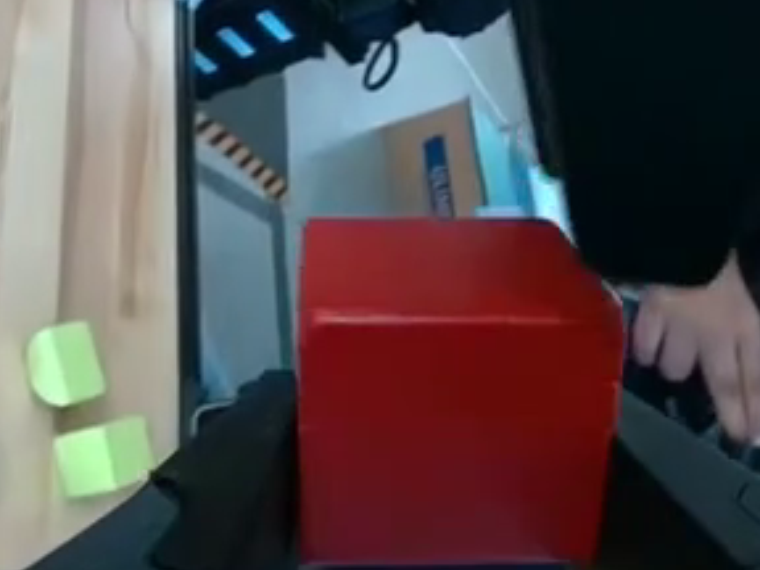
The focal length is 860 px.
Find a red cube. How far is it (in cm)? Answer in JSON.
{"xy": [457, 391], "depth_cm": 8.2}
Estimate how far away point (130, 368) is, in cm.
46.0
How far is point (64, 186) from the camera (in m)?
0.449
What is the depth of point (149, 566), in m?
0.061
